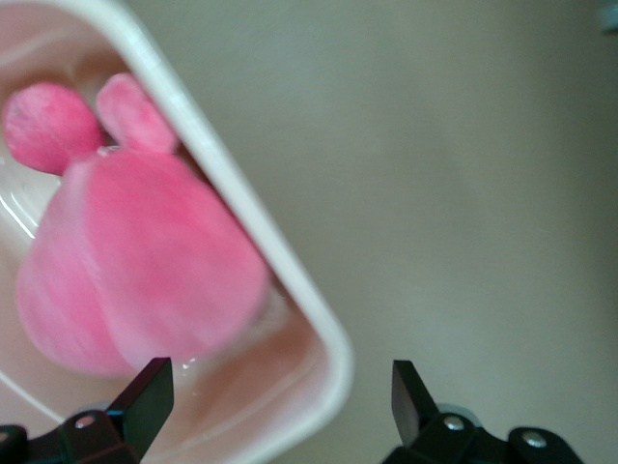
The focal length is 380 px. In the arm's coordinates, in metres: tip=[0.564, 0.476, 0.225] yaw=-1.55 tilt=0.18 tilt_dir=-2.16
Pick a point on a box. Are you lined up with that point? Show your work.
Box: pixel (247, 405)
Spot straight below the gripper: (271, 280)
Gap right in the image: about -0.025 m
Gap up in the image: about -0.129 m
Image right, in the arm's axes = (cos(yaw), sin(yaw)) = (cos(-1.55), sin(-1.55)) = (0.021, -1.000)
Image up, in the arm's axes = (-sin(yaw), cos(yaw)) = (1.000, 0.021)
Move = gap right * image right + gap up * image up = -0.025 * (0.021, -1.000) + (-0.129) * (1.000, 0.021) = (-0.130, 0.022) m
New position = tip + move = (0.564, 0.476) + (-0.130, 0.022) = (0.434, 0.498) m
Distance to move = sqrt((-0.130)^2 + 0.022^2) = 0.132 m
Lined up (within 0.02 m)? 0.132 >= 0.02, so no
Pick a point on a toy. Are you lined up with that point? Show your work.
Toy: pixel (140, 270)
Spot straight below the gripper: (271, 280)
Gap right in the image: about -0.083 m
Gap up in the image: about 0.023 m
Image right, in the arm's axes = (cos(yaw), sin(yaw)) = (cos(-1.55), sin(-1.55)) = (0.021, -1.000)
Image up, in the arm's axes = (-sin(yaw), cos(yaw)) = (1.000, 0.021)
Move = gap right * image right + gap up * image up = -0.083 * (0.021, -1.000) + 0.023 * (1.000, 0.021) = (0.021, 0.083) m
New position = tip + move = (0.564, 0.476) + (0.021, 0.083) = (0.585, 0.559) m
Distance to move = sqrt(0.021^2 + 0.083^2) = 0.086 m
Lined up (within 0.02 m)? 0.086 >= 0.02, so no
